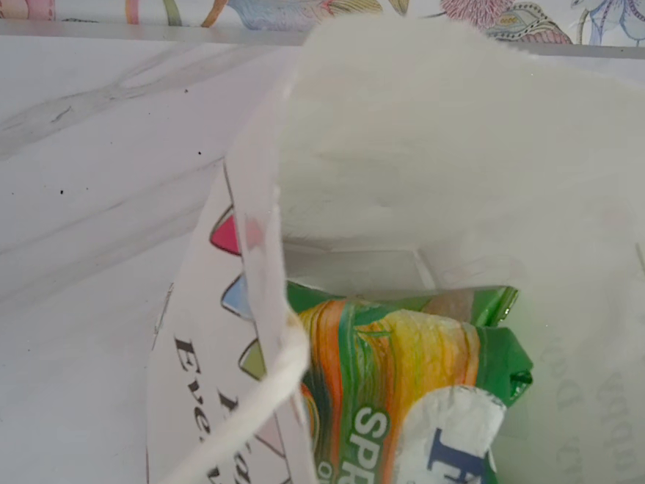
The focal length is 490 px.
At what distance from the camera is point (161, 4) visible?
1.677 ft

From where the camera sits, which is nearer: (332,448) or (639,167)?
(332,448)

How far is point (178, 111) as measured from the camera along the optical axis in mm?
457

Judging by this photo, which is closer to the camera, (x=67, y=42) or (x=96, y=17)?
(x=67, y=42)

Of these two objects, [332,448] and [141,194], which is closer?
[332,448]

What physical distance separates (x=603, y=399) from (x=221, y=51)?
0.44 metres

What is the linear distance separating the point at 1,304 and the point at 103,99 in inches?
7.31

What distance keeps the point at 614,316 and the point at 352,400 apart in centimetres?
12.0

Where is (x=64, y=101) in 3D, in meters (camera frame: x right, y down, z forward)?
(-0.217, -0.108, 0.439)

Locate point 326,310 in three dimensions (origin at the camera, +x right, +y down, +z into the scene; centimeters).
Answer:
(0.1, 2.1, 15.6)

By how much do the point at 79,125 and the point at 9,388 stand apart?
0.21 m

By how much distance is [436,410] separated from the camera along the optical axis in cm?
13.1

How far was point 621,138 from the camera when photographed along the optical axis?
0.534 ft

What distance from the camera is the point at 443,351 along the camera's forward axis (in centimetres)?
14.0

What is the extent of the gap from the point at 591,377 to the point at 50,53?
48.3 centimetres

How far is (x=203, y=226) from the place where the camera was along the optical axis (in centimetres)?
12.1

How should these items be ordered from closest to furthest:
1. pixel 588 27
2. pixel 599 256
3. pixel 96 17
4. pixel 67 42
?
pixel 599 256 < pixel 67 42 < pixel 96 17 < pixel 588 27

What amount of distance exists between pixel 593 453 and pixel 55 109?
450 mm

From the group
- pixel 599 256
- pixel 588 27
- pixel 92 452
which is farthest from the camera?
pixel 588 27

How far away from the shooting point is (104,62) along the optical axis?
46.5 centimetres

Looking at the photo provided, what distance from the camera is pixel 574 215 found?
19.1 centimetres

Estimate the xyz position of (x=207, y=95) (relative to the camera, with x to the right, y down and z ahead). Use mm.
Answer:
(-105, -122, 471)

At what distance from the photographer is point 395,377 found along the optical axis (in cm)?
13.8
